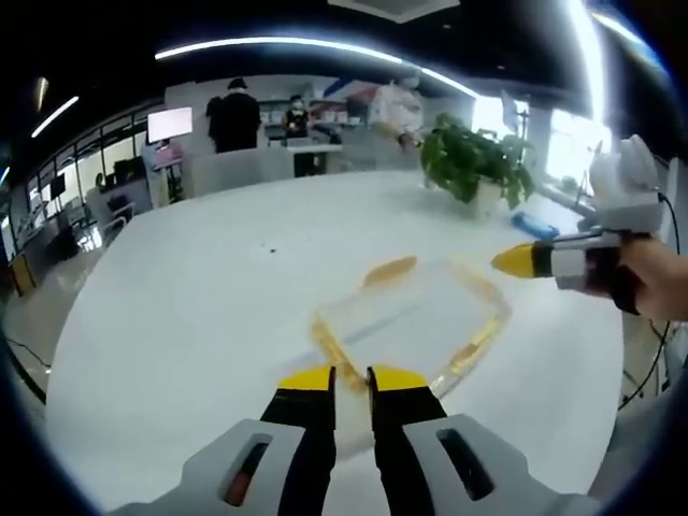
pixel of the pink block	can't see any pink block
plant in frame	yep
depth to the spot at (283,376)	7.5 inches
